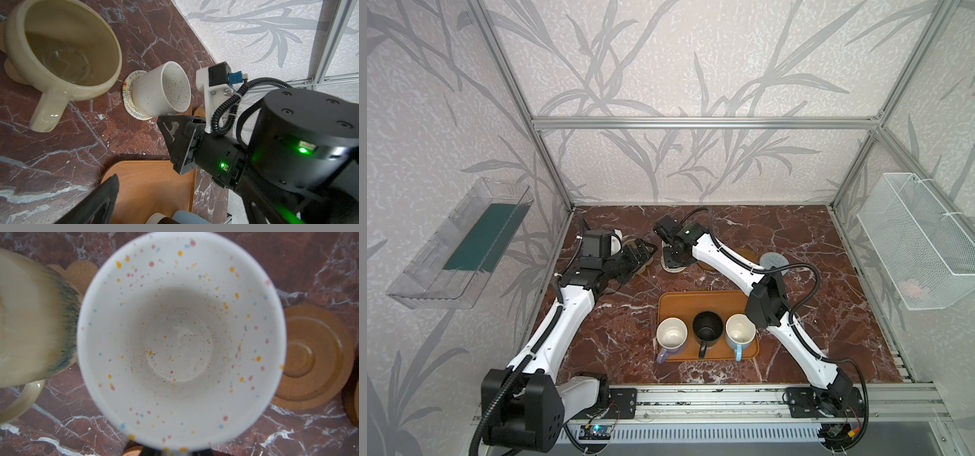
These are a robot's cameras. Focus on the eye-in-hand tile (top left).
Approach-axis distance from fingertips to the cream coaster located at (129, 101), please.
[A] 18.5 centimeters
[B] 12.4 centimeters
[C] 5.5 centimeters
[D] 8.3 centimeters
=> A
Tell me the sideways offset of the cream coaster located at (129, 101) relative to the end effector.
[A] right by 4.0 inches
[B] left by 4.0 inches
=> B
